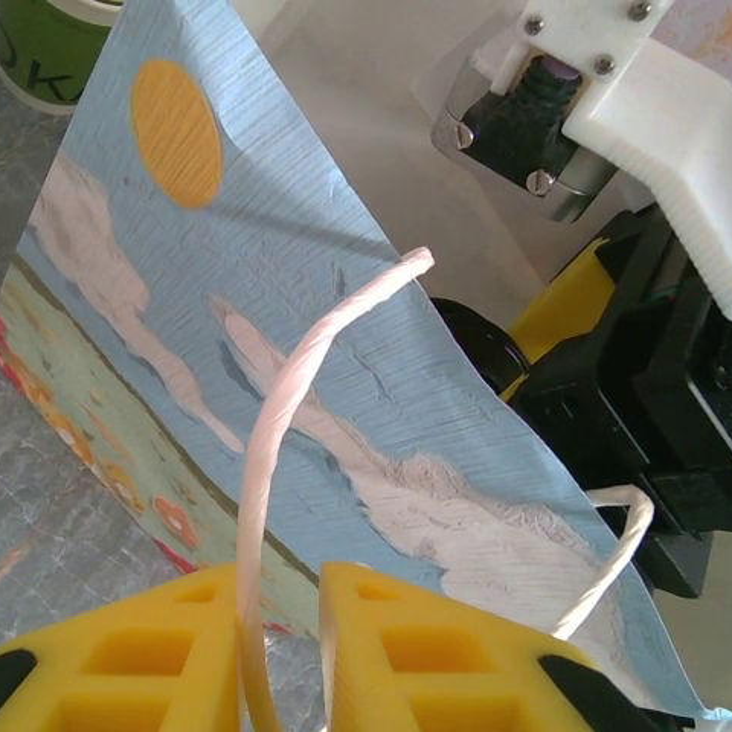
[request] Does the robot need to move its hand up or down, as its camera sees things, to point at the green cup at 57,46?
[reply] up
[request] For the next grasp on the green cup at 57,46, shift left or shift right?
[reply] left
[request] tcp to the green cup at 57,46 along the approach axis, how far
Use cm.
[reply] 28 cm
